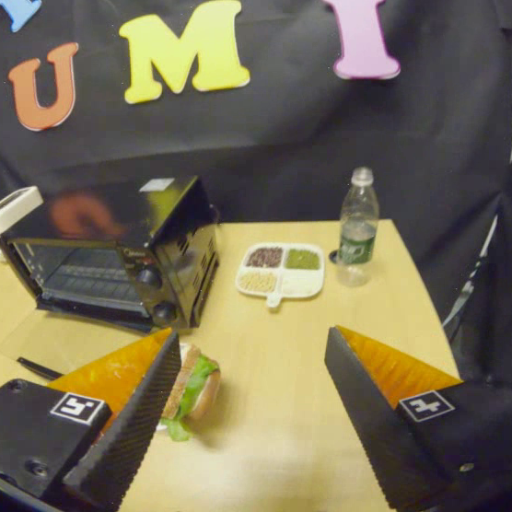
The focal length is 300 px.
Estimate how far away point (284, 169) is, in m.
0.765
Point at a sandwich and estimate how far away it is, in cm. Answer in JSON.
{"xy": [192, 391], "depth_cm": 24.4}
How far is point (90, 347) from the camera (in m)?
0.415
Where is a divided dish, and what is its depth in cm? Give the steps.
Pixel: (283, 269)
Opposite edges: (237, 274), (324, 277)
Apparent size = √((324 − 237)² + (277 − 274)²) = 87 px
True size ≈ 16.4 cm
Depth = focal length × true size ÷ apparent size = 300 × 16.4 ÷ 87 = 56.6 cm
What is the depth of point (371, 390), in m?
0.080
